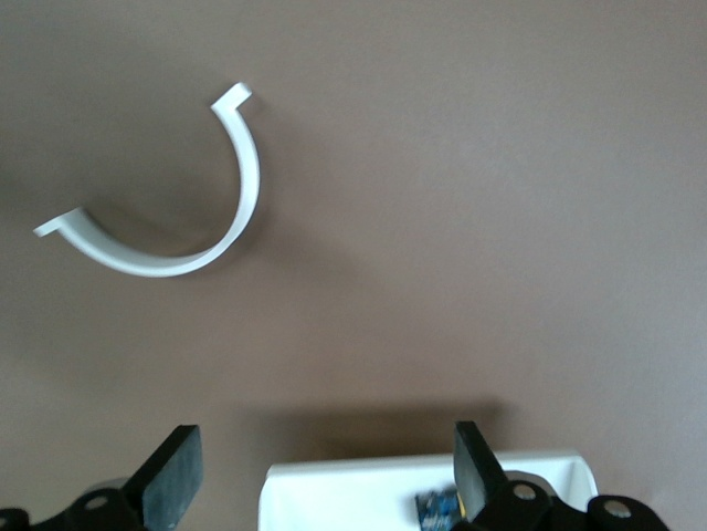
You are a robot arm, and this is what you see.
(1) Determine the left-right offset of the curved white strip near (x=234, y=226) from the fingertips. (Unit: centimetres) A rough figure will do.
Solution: Just about 9 centimetres to the left.
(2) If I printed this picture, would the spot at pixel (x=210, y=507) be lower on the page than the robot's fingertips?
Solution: Yes.
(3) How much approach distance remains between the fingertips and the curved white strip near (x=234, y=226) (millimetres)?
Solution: The curved white strip near (x=234, y=226): 178 millimetres.
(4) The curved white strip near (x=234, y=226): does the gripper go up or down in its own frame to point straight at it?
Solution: You'd move up.
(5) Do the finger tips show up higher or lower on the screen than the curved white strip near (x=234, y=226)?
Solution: In the 2D image, the finger tips appear lower than the curved white strip near (x=234, y=226).
